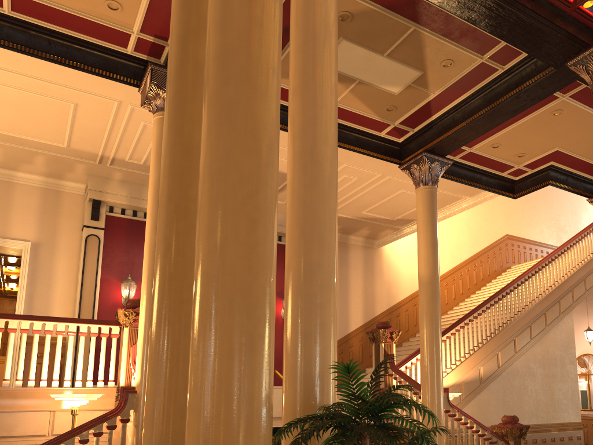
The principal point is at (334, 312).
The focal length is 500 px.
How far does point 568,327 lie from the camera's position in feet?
39.8

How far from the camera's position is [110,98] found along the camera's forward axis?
7408 millimetres

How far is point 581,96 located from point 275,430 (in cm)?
657

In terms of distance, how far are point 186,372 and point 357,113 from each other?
612 cm

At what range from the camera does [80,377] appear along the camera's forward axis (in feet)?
21.2

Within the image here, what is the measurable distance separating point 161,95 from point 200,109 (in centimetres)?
374

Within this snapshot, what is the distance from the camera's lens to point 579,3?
5.48 meters

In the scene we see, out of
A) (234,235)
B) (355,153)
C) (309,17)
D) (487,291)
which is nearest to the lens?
(234,235)

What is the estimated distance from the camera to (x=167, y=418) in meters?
2.61

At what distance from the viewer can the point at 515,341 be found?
1103 centimetres

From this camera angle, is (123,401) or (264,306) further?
(123,401)

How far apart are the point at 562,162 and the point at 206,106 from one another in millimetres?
8762

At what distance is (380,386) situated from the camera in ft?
29.0

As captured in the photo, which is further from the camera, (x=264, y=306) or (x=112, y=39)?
(x=112, y=39)

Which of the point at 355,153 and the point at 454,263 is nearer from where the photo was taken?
the point at 355,153

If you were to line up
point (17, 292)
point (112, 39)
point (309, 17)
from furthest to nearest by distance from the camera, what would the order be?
point (17, 292) → point (112, 39) → point (309, 17)

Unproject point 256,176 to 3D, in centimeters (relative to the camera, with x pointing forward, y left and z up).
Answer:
(212, 34, 57)

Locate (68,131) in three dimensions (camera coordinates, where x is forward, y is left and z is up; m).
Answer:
(8.27, 4.45, 2.96)

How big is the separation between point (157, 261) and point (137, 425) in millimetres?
3326

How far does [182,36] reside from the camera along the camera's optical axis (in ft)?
9.84

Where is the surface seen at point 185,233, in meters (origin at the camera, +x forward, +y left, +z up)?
(2.78, 0.84, 0.43)

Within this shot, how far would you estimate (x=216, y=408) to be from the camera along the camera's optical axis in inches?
75.8

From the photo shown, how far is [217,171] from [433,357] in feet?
20.6
